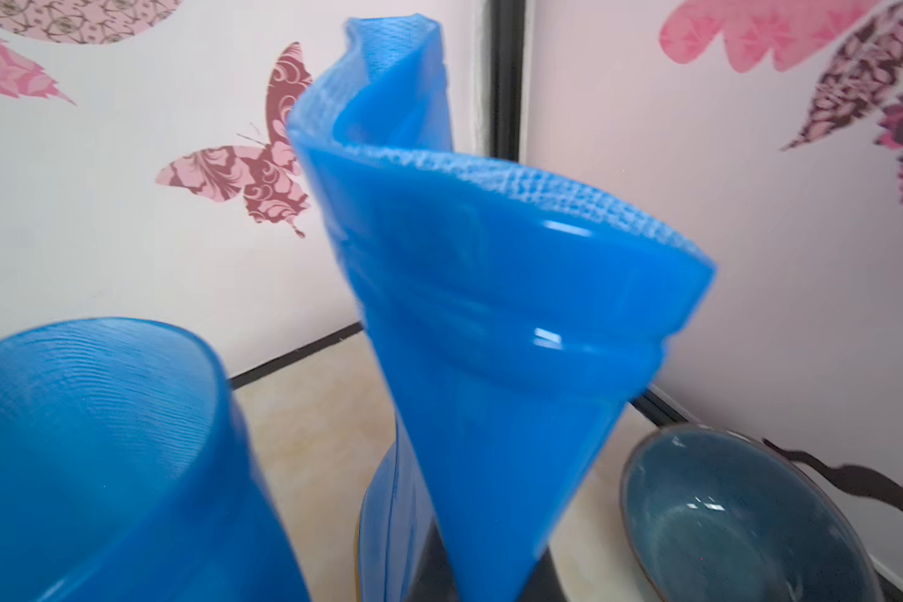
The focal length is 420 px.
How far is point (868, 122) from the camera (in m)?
0.28
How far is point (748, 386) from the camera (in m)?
0.41
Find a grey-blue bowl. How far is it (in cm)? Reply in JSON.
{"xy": [745, 545], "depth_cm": 30.4}
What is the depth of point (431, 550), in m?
0.07
